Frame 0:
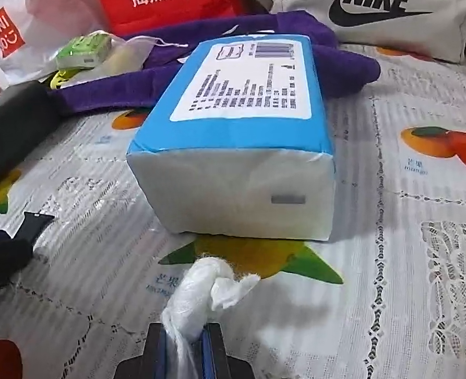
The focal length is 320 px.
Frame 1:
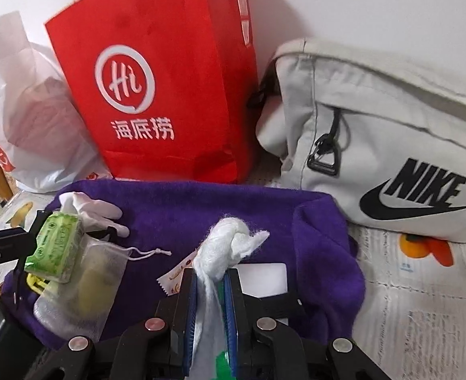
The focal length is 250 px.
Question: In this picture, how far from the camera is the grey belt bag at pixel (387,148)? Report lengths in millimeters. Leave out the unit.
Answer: 190

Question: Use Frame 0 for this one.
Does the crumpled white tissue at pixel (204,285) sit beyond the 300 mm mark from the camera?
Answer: no

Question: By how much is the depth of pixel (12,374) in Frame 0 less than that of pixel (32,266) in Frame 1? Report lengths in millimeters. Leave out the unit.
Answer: 62

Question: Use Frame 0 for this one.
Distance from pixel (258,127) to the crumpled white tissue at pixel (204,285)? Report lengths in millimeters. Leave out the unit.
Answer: 67

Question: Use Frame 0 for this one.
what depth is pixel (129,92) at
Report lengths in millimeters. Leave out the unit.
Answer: 287

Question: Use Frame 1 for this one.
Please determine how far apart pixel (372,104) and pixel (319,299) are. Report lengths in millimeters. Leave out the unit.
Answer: 167

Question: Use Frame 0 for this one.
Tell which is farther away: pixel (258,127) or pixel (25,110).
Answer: pixel (25,110)

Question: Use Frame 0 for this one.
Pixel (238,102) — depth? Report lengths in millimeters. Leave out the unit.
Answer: 149

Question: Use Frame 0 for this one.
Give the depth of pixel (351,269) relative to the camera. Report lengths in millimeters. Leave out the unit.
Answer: 140

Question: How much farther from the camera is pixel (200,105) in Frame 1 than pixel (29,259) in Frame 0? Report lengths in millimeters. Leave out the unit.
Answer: 69

